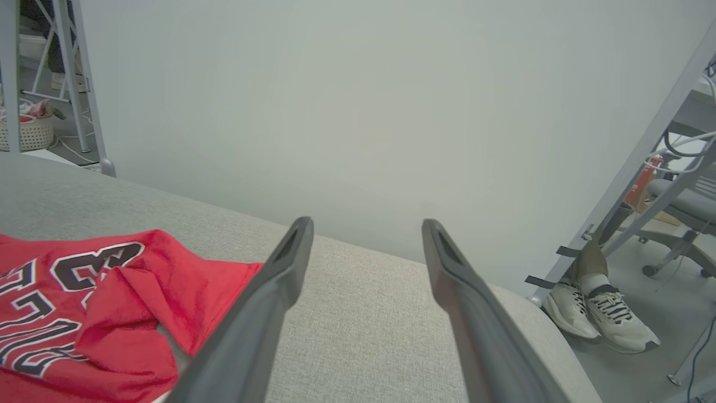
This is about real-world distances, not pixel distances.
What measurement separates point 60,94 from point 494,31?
2406 mm

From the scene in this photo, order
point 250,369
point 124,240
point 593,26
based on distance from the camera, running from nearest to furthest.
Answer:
point 250,369 < point 124,240 < point 593,26

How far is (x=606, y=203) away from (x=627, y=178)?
0.055m

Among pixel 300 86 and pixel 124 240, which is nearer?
pixel 124 240

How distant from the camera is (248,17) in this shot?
506 millimetres

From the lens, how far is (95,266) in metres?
0.259

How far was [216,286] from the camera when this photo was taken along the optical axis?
27.3cm

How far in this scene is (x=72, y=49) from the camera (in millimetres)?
1102

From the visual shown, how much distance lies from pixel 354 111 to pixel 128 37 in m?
0.528

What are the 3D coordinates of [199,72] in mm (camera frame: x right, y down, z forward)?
(-333, -270, 574)

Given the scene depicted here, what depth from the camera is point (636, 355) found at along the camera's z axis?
862mm

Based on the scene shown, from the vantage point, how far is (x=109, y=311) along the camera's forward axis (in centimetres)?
21.7

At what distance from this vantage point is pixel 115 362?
19.0cm

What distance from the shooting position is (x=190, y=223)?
39.4 centimetres

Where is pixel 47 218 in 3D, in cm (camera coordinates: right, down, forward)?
(-39.4, 2.4, 33.1)

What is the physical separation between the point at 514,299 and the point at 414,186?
0.881 feet

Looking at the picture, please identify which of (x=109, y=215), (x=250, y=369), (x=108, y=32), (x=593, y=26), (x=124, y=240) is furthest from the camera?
(x=108, y=32)

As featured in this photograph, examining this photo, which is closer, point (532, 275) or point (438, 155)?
point (438, 155)

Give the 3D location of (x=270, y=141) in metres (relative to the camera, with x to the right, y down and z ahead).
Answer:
(-0.189, -0.128, 0.603)

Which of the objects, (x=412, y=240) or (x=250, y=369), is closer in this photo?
(x=250, y=369)

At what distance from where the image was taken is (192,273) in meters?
0.271

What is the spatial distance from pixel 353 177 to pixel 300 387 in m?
0.419

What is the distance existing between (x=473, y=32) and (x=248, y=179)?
54.7 centimetres
